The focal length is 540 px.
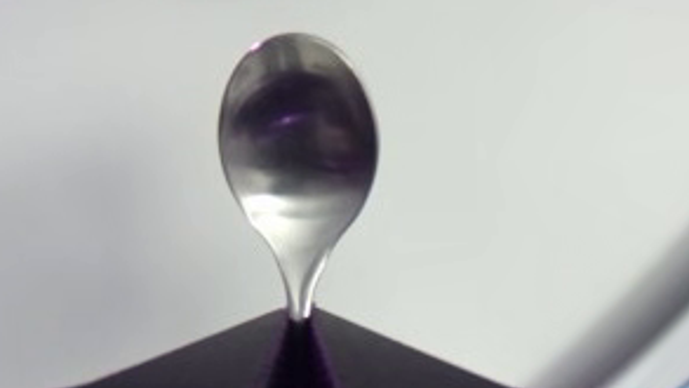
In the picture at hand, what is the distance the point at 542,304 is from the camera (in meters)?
0.265

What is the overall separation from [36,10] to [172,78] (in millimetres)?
129

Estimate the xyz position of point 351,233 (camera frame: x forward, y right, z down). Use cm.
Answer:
(27.1, 0.4, 2.0)

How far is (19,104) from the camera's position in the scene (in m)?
0.281

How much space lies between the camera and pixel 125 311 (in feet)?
0.789

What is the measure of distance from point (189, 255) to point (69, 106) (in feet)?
0.398

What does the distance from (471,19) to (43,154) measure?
0.935 feet

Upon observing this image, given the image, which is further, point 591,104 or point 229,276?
point 591,104

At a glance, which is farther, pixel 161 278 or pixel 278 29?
pixel 278 29

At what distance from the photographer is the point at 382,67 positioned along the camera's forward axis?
31.7 centimetres

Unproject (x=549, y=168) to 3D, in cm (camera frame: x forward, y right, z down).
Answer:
(30.0, 12.1, -1.5)

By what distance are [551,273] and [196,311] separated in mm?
185

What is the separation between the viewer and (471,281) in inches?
10.49

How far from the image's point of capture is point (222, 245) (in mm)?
260

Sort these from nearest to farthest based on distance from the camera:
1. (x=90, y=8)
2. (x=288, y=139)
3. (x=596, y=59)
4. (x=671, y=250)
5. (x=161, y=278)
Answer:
(x=288, y=139)
(x=161, y=278)
(x=671, y=250)
(x=90, y=8)
(x=596, y=59)

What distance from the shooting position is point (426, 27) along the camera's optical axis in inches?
13.21

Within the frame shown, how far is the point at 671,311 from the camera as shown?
10.63 inches
